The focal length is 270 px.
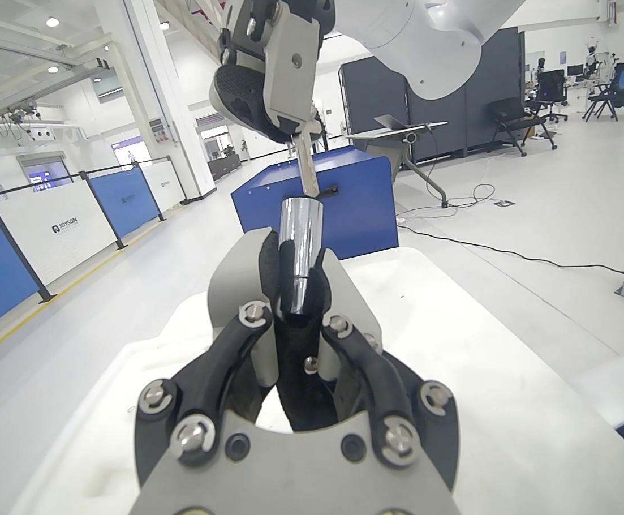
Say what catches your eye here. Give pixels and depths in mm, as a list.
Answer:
- lock [300, 224]: 126 mm

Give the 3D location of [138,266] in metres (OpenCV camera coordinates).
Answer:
(-1.922, 0.104, 2.888)

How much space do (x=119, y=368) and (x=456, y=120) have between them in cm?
471.3

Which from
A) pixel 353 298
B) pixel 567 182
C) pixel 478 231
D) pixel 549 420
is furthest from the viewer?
pixel 567 182

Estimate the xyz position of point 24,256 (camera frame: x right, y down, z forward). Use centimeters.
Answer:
(-294.9, -0.9, 248.7)

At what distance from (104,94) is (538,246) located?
25.949ft

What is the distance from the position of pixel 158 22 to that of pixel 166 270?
204.40 inches

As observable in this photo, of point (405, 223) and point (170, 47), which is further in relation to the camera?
point (170, 47)

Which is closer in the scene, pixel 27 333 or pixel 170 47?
pixel 27 333

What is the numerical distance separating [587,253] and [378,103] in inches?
127.36

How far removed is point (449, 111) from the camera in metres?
3.82

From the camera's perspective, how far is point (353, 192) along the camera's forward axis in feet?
2.23

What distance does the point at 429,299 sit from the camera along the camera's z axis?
1.561 ft

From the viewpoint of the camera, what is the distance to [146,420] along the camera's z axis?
2.55 inches

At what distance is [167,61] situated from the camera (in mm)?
5096

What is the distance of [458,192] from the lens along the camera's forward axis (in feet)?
9.18

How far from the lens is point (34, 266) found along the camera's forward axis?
2568mm

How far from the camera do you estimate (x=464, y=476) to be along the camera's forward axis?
0.771 ft
